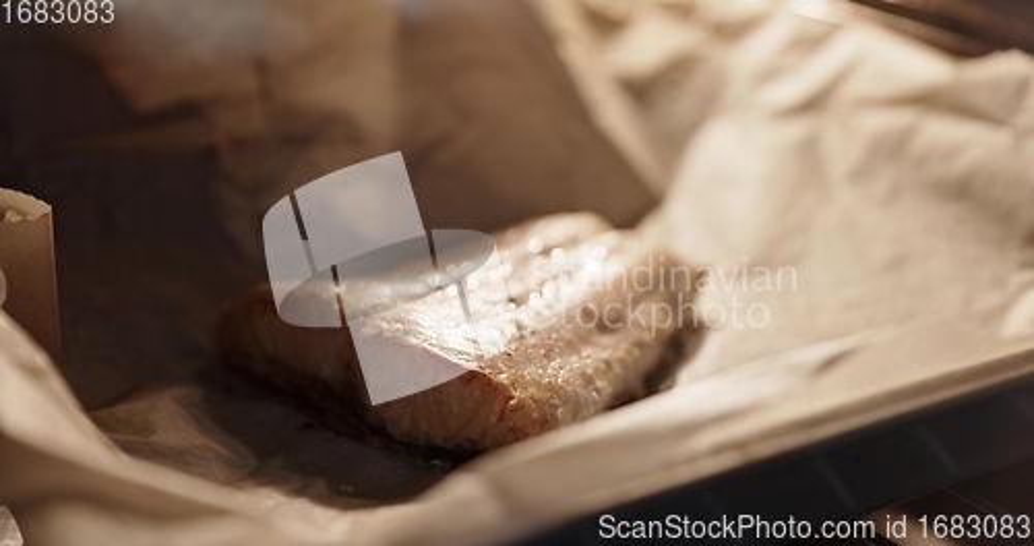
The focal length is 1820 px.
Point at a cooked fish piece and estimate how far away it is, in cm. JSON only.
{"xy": [524, 354], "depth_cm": 47.3}
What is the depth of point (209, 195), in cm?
56.7
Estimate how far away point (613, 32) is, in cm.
61.1
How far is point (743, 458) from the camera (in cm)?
35.3
